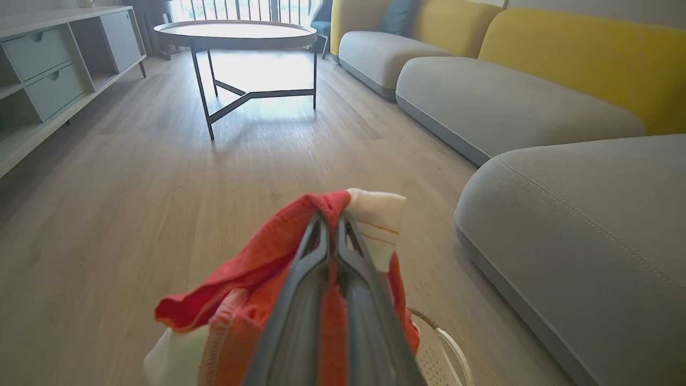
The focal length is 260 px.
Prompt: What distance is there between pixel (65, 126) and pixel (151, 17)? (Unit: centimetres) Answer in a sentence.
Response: The vector from pixel (65, 126) to pixel (151, 17) has a length of 183 cm.

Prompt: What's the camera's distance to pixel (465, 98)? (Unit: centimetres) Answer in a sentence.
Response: Pixel (465, 98) lies at roughly 120 cm from the camera.

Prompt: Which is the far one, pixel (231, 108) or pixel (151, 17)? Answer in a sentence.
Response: In this photo, of pixel (231, 108) and pixel (151, 17), the more distant one is pixel (151, 17).

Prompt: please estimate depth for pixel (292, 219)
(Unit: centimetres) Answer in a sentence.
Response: Pixel (292, 219) is at a depth of 11 cm.

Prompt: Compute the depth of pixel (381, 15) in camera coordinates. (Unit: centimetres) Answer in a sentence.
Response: The image puts pixel (381, 15) at a depth of 259 cm.

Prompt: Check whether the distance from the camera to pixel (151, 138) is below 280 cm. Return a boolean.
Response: true

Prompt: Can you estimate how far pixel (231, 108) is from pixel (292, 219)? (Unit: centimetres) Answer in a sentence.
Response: The vector from pixel (292, 219) to pixel (231, 108) has a length of 150 cm.

